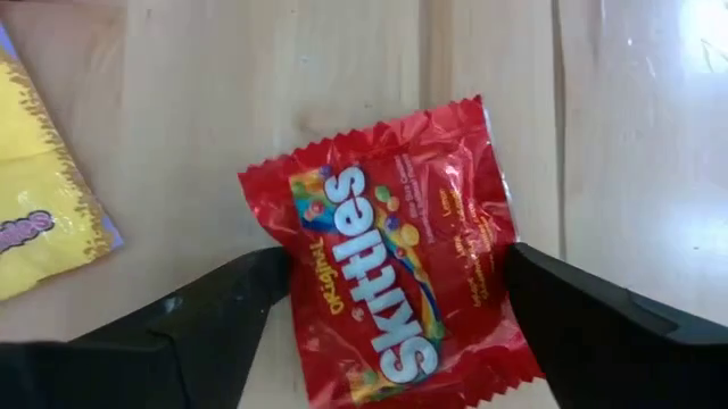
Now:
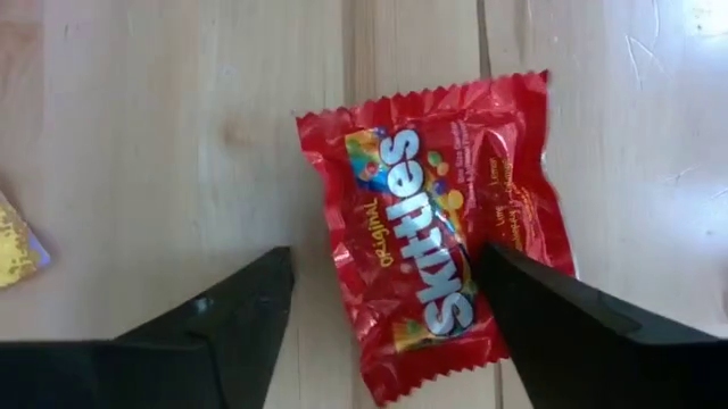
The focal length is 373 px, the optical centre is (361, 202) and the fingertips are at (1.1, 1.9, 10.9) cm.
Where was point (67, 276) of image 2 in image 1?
[136, 260]
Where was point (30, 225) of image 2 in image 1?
[104, 207]
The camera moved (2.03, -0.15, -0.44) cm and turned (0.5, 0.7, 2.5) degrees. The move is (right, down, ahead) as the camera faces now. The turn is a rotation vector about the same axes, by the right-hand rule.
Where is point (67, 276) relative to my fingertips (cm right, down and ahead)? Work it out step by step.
Match in image 1: (136, 260)
Lens distortion: small
Without the rotation = (136, 260) rotated by (-0.5, -0.7, -2.5) degrees = (132, 274)
Disparity in x = 132 - 67 = 65 px
Pixels from centre = 132 - 361 = -229 px
Depth = (focal length × move right - pixels from centre × move ahead) / disparity = (373 × 2.03 - (-229) × (-0.44)) / 65 = (757.19 - 100.76) / 65 = 656.43 / 65 = 10.1 cm
Right of the camera ≈ -8.1 cm
Down from the camera ≈ 2.1 cm
Offset = (right, down, depth) - fingertips = (-8.1, 2.1, 10.1) - (1.1, 1.9, 10.9) = (-9.2, 0.2, -0.8) cm
Between the fingers? no
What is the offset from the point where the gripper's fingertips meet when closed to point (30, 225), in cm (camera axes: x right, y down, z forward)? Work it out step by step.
Match in image 1: (104, 207)
Lens distortion: small
Without the rotation = (104, 207) rotated by (-0.5, -0.7, -2.5) degrees = (98, 222)
Disparity in x = 98 - 30 = 68 px
Pixels from centre = 98 - 361 = -263 px
Depth = (focal length × move right - pixels from centre × move ahead) / disparity = (373 × 2.03 - (-263) × (-0.44)) / 68 = (757.19 - 115.72) / 68 = 641.47 / 68 = 9.4 cm
Right of the camera = (x - centre x) × depth / focal length = (30 - 361) × 9.4 / 373 = -8.3 cm
Down from the camera = (y - centre y) × depth / focal length = (225 - 202) × 9.4 / 373 = 0.6 cm
Offset = (right, down, depth) - fingertips = (-8.3, 0.6, 9.4) - (1.1, 1.9, 10.9) = (-9.4, -1.3, -1.5) cm
Between the fingers? no
